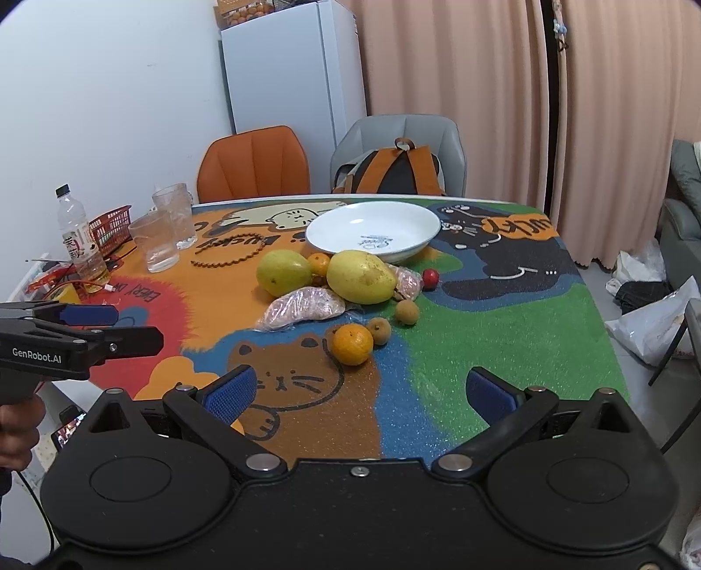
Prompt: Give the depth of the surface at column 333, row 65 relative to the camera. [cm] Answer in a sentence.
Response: In this image, the depth of the surface at column 333, row 65 is roughly 110 centimeters.

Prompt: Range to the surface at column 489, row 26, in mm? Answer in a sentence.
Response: Relative to the camera, the surface at column 489, row 26 sits at a depth of 1140 millimeters.

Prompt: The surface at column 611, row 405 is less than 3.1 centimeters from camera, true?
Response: no

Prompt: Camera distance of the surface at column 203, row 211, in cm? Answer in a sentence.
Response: The surface at column 203, row 211 is at a depth of 82 centimeters.

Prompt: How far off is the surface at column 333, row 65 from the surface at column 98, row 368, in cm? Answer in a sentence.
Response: In the real scene, the surface at column 98, row 368 and the surface at column 333, row 65 are separated by 129 centimeters, point to point.

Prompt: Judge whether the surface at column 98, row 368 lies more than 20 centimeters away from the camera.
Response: yes

